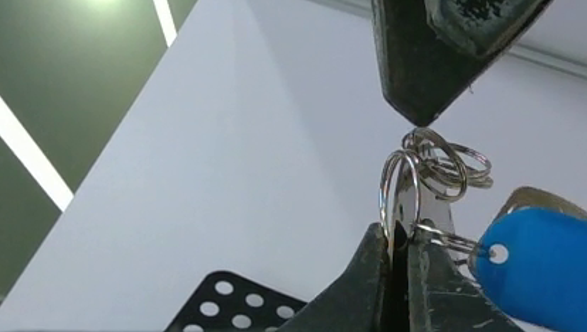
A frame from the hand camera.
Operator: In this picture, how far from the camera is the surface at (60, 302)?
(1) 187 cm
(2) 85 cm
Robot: (2)
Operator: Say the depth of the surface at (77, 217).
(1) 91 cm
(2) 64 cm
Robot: (1)
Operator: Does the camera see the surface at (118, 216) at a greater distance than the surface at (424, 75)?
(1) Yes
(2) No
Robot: (1)
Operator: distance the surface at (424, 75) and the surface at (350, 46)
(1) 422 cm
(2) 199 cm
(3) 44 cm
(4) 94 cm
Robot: (4)
